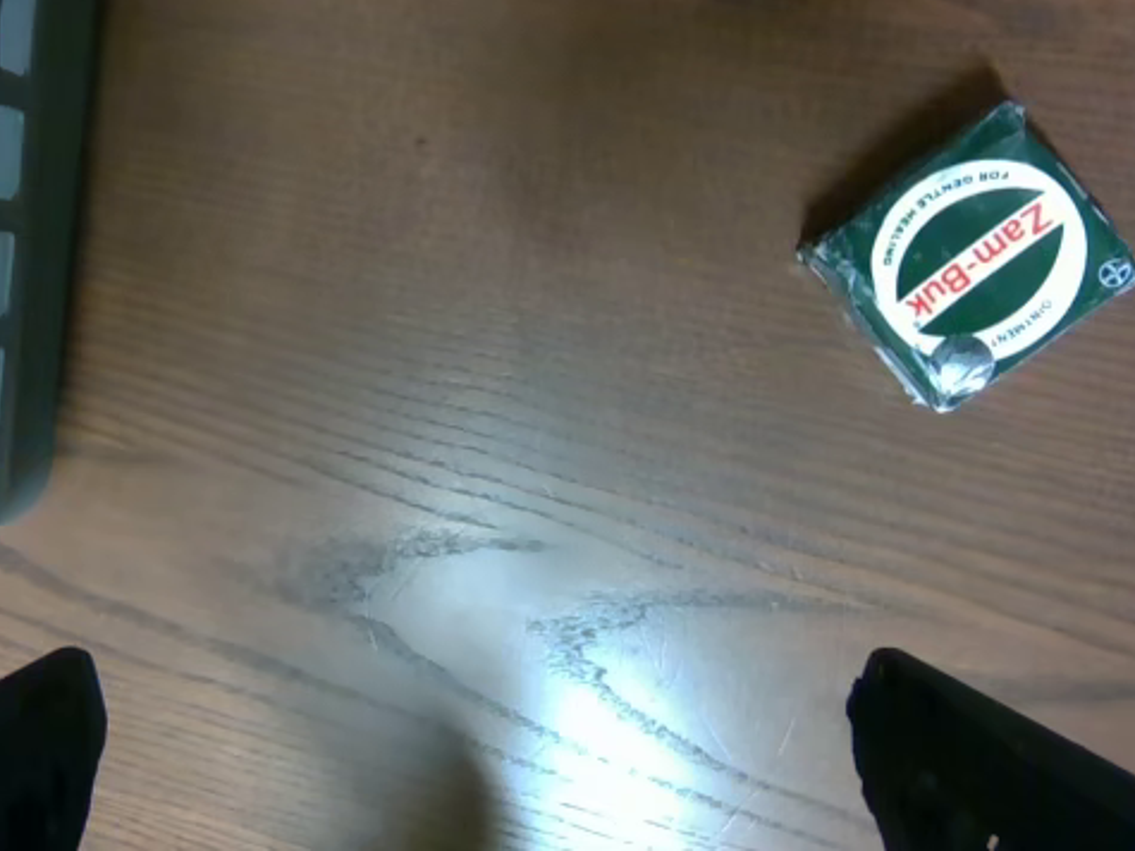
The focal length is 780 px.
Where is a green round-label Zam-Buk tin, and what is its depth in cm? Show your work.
Pixel: (980, 256)
Edge pixels: (911, 175), (1036, 350)
Size in pixels = sqrt((1036 - 911)^2 + (350 - 175)^2) = 215 px
Physical size ≈ 6.1 cm
Depth = focal length * physical size / size in pixels = 780 * 6.1 / 215 = 22.1 cm
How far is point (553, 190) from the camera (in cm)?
25.5
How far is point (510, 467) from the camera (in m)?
0.273
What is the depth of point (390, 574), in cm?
28.7
